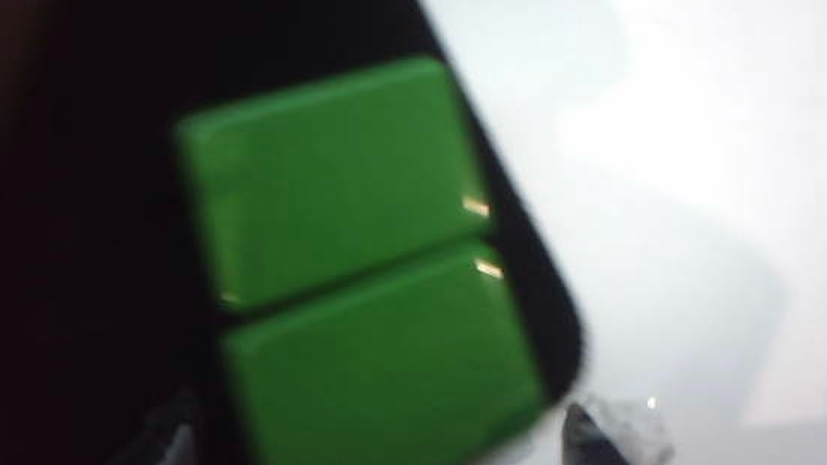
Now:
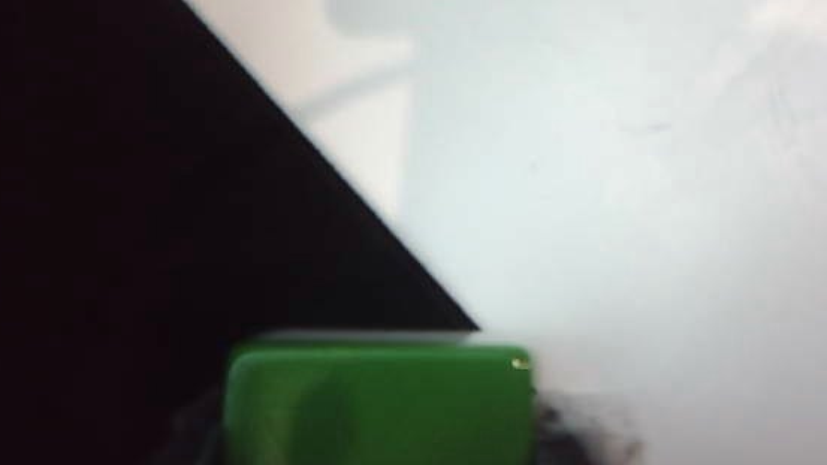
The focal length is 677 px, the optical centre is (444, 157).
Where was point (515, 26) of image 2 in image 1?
out of view
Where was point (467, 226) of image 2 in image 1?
[487, 48]
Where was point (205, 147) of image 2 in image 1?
out of view
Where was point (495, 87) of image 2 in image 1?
out of view
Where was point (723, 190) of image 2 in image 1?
[684, 82]
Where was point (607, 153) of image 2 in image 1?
[608, 27]
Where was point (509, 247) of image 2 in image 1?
[516, 74]
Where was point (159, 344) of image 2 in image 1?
[199, 59]
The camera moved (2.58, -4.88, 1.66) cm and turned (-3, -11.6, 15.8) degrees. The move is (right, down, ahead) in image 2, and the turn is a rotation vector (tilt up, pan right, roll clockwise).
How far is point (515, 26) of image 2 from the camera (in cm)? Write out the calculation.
In image 1: out of view, so can't triangulate
Estimated depth ≈ 12.7 cm
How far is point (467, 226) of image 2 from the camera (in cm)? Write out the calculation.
In image 1: (487, 48)
Lens distortion: small
Without the rotation = (487, 48) rotated by (3, 11.6, -15.8) degrees = (590, -19)
Parallax in y = -19 − 226 = -245 px
Pixels from centre = -19 − 157 = -176 px
Depth = (focal length × move down − pixels from centre × move ahead) / parallax = (677 × (-4.88) − (-176) × 1.66) / (-245) = (-3303.76 − (-292.16)) / (-245) = -3011.6 / (-245) = 12.3 cm
